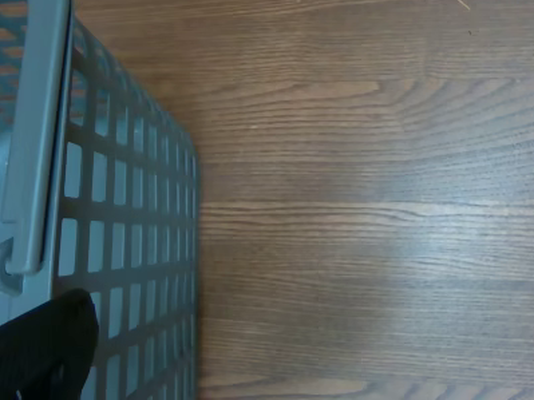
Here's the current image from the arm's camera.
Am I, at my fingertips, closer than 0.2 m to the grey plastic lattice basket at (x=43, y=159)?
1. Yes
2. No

1.

